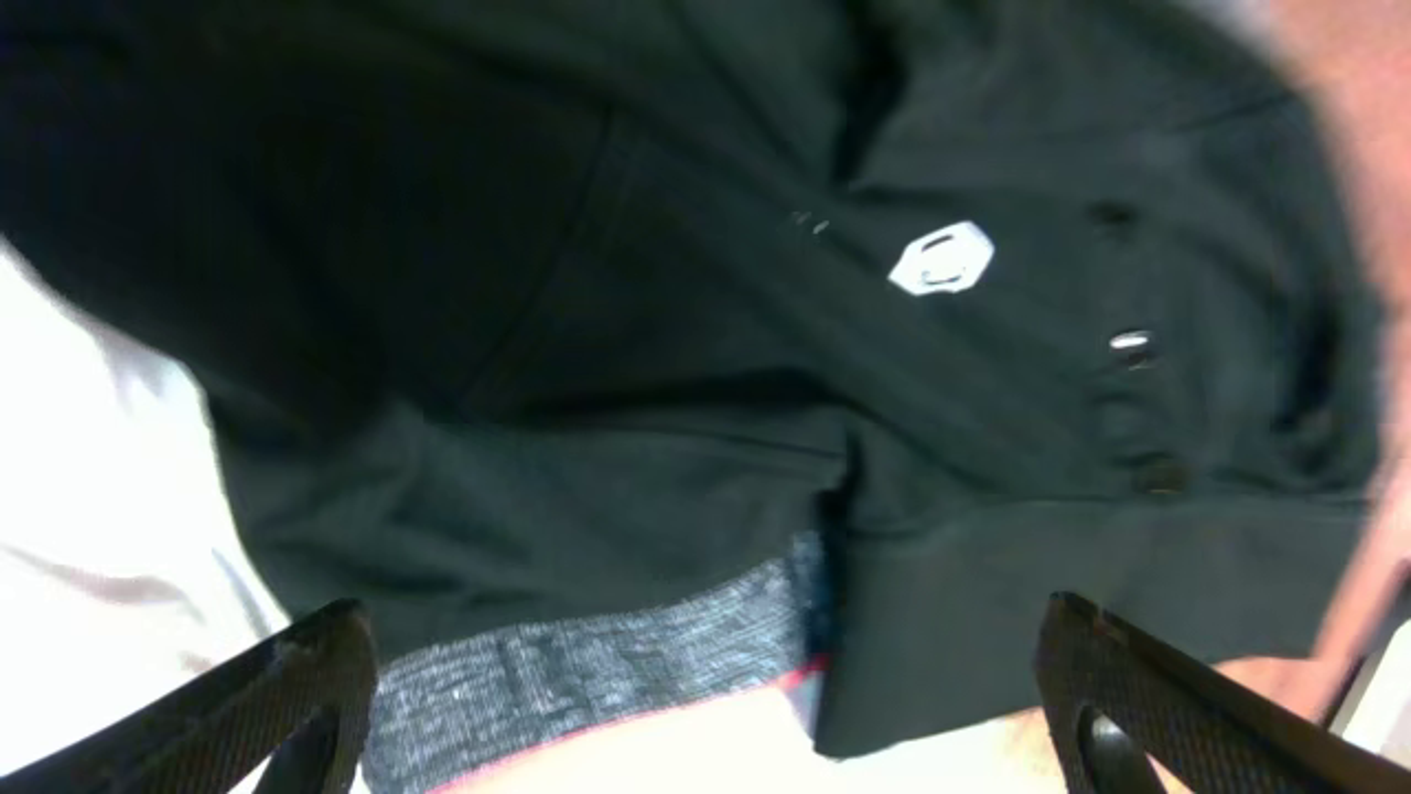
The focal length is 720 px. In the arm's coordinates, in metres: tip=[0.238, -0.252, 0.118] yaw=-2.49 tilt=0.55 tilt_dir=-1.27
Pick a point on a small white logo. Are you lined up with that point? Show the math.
Small white logo: at (949, 256)
Where the gripper would land: (630, 566)
Error right in the picture ~ 0.083 m
Error up in the picture ~ 0.080 m
Picture right, in the arm's axes = (cos(yaw), sin(yaw)) = (cos(-2.49), sin(-2.49)) = (-0.795, -0.606)
Picture up, in the arm's axes = (-sin(yaw), cos(yaw)) = (0.606, -0.795)
Move = error right * picture right + error up * picture up = 0.083 * (-0.795, -0.606) + 0.080 * (0.606, -0.795) = (-0.018, -0.114) m
New position = tip + move = (0.238, -0.252) + (-0.018, -0.114) = (0.220, -0.366) m
Distance to move = sqrt((-0.018)**2 + (-0.114)**2) = 0.115 m
Lined up (within 0.02 m)? 0.115 >= 0.02, so no
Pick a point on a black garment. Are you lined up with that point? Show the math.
Black garment: at (501, 234)
Where the gripper would land: (630, 566)
Error right in the picture ~ -0.033 m
Error up in the picture ~ 0.078 m
Picture right, in the arm's axes = (cos(yaw), sin(yaw)) = (cos(-2.49), sin(-2.49)) = (-0.795, -0.606)
Picture up, in the arm's axes = (-sin(yaw), cos(yaw)) = (0.606, -0.795)
Move = error right * picture right + error up * picture up = -0.033 * (-0.795, -0.606) + 0.078 * (0.606, -0.795) = (0.074, -0.042) m
New position = tip + move = (0.238, -0.252) + (0.074, -0.042) = (0.312, -0.294) m
Distance to move = sqrt(0.074**2 + (-0.042)**2) = 0.085 m
Lined up (within 0.02 m)? 0.085 >= 0.02, so no
